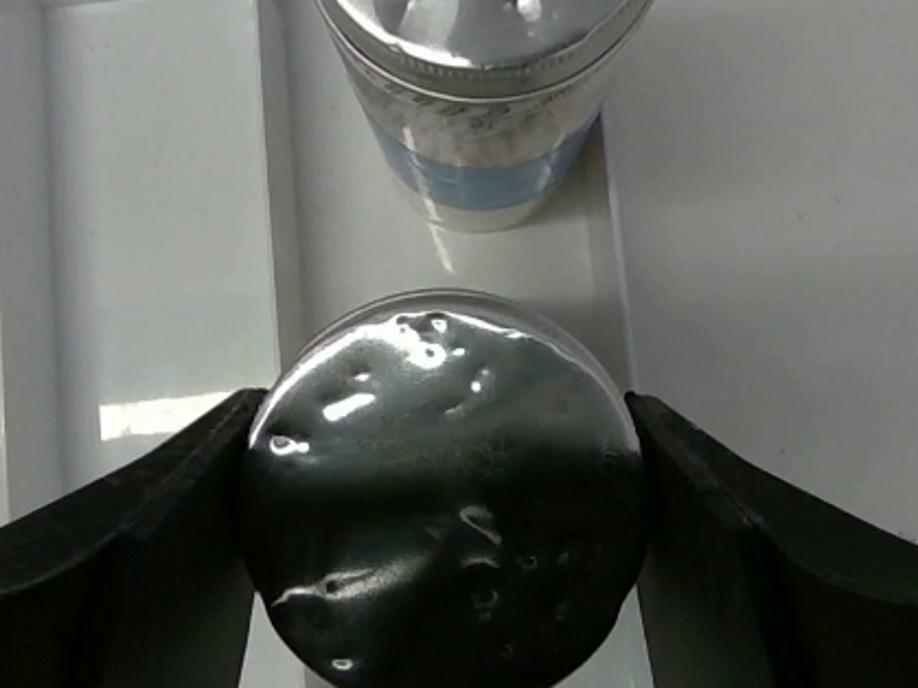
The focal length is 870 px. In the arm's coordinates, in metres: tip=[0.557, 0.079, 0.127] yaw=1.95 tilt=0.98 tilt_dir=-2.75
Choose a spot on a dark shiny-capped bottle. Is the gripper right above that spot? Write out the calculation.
Dark shiny-capped bottle: at (408, 579)
Where the gripper would land: (443, 410)
Error right in the picture ≈ -0.003 m
Error up in the picture ≈ -0.022 m
Picture right, in the arm's axes = (cos(yaw), sin(yaw)) = (cos(1.95), sin(1.95)) = (-0.370, 0.929)
Picture up, in the arm's axes = (-sin(yaw), cos(yaw)) = (-0.929, -0.370)
Move = error right × picture right + error up × picture up = -0.003 × (-0.370, 0.929) + (-0.022) × (-0.929, -0.370) = (0.022, 0.005) m
New position = tip + move = (0.557, 0.079) + (0.022, 0.005) = (0.579, 0.084) m
Distance to move = √(0.022² + 0.005²) = 0.023 m
Lined up (within 0.02 m)? 0.023 ≥ 0.02, so no
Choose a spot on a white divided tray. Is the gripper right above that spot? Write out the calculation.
White divided tray: at (123, 207)
Where the gripper would land: (443, 410)
Error right in the picture ≈ -0.106 m
Error up in the picture ≈ 0.062 m
Picture right, in the arm's axes = (cos(yaw), sin(yaw)) = (cos(1.95), sin(1.95)) = (-0.370, 0.929)
Picture up, in the arm's axes = (-sin(yaw), cos(yaw)) = (-0.929, -0.370)
Move = error right × picture right + error up × picture up = -0.106 × (-0.370, 0.929) + 0.062 × (-0.929, -0.370) = (-0.018, -0.121) m
New position = tip + move = (0.557, 0.079) + (-0.018, -0.121) = (0.539, -0.042) m
Distance to move = √((-0.018)² + (-0.121)²) = 0.122 m
Lined up (within 0.02 m)? 0.122 ≥ 0.02, so no
